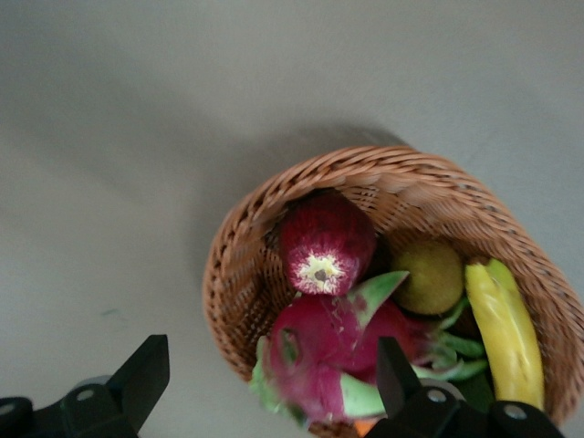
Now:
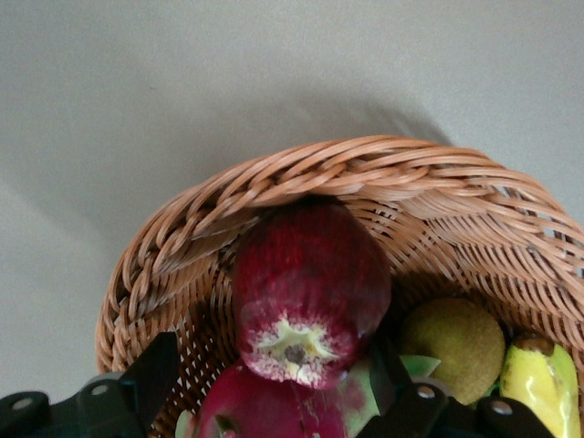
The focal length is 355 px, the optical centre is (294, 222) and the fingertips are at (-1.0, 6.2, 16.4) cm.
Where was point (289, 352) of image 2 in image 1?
[317, 274]
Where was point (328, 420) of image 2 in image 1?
[347, 319]
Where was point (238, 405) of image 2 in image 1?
[294, 321]
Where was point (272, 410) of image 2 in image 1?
[314, 320]
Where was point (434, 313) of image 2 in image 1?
[409, 250]
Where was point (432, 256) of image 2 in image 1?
[406, 217]
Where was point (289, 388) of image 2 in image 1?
[321, 306]
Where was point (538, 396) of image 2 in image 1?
[487, 294]
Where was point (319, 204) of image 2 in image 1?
[324, 194]
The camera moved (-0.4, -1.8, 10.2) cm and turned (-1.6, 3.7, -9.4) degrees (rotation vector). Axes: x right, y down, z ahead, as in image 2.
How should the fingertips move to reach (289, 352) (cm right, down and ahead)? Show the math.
Match in image 1: (317, 274)
Lens distortion: small
Corrected for the turn = (317, 274) rotated by (1.6, -3.7, 9.4) degrees = (286, 265)
Parallax in y = 265 - 352 = -87 px
Pixels from centre = 265 - 222 = 43 px
Depth = (focal length * move down - pixels from centre * move ahead) / parallax = (355 * (-1.8) - 43 * 10.2) / (-87) = (-639 - 438.6) / (-87) = -1077.6 / (-87) = 12.4 cm
Right of the camera = (x - centre x) * depth / focal length = (289 - 294) * 12.4 / 355 = -0.2 cm
Down from the camera = (y - centre y) * depth / focal length = (352 - 222) * 12.4 / 355 = 4.5 cm
From the fingertips = (right, down, depth) - fingertips = (-0.2, 4.5, 12.4) - (-1.0, 6.2, 16.4) = (0.8, -1.7, -4.0) cm
Is that point where the fingertips would close? no
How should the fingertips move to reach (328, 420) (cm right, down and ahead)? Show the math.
Match in image 1: (347, 319)
Lens distortion: small
Corrected for the turn = (347, 319) rotated by (1.6, -3.7, 9.4) degrees = (308, 313)
Parallax in y = 313 - 420 = -107 px
Pixels from centre = 313 - 222 = 91 px
Depth = (focal length * move down - pixels from centre * move ahead) / parallax = (355 * (-1.8) - 91 * 10.2) / (-107) = (-639 - 928.2) / (-107) = -1567.2 / (-107) = 14.6 cm
Right of the camera = (x - centre x) * depth / focal length = (328 - 294) * 14.6 / 355 = 1.4 cm
Down from the camera = (y - centre y) * depth / focal length = (420 - 222) * 14.6 / 355 = 8.1 cm
From the fingertips = (right, down, depth) - fingertips = (1.4, 8.1, 14.6) - (-1.0, 6.2, 16.4) = (2.4, 1.9, -1.8) cm
Is that point where the fingertips would close? no
